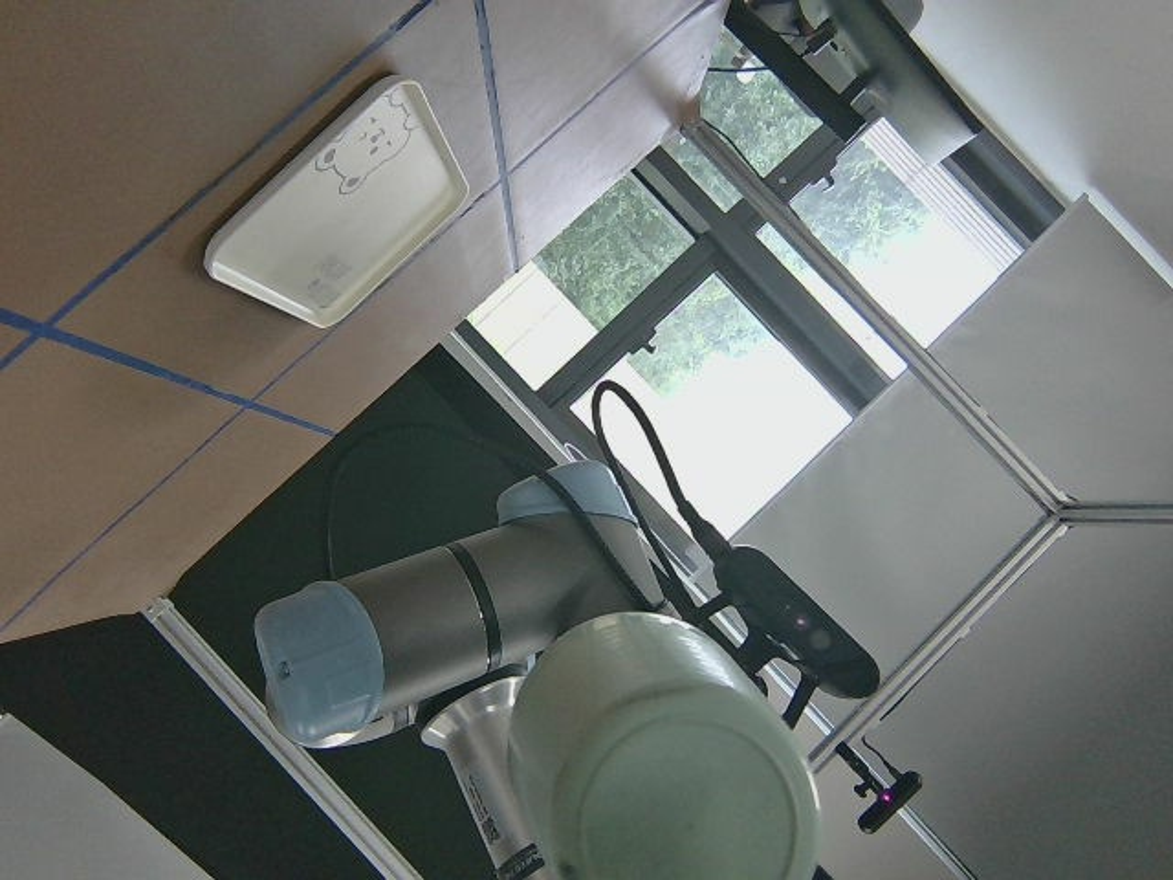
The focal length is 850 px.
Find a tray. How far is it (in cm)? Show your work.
Pixel: (363, 197)
Edge pixels: (257, 296), (438, 127)
Apparent size = √((438 − 257)² + (296 − 127)²) = 248 px
True size ≈ 22.1 cm
Depth = focal length × true size ÷ apparent size = 850 × 22.1 ÷ 248 = 75.7 cm
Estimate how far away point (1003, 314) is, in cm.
257.6
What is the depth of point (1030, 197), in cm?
274.2
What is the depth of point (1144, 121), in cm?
221.1
